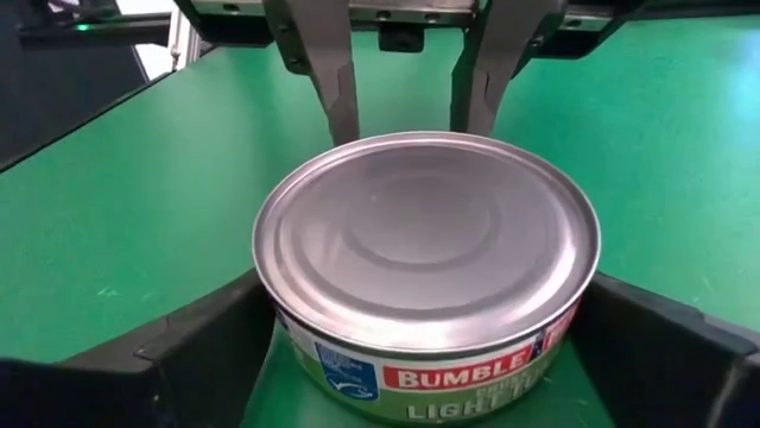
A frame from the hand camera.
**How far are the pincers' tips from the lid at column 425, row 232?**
about 23 mm

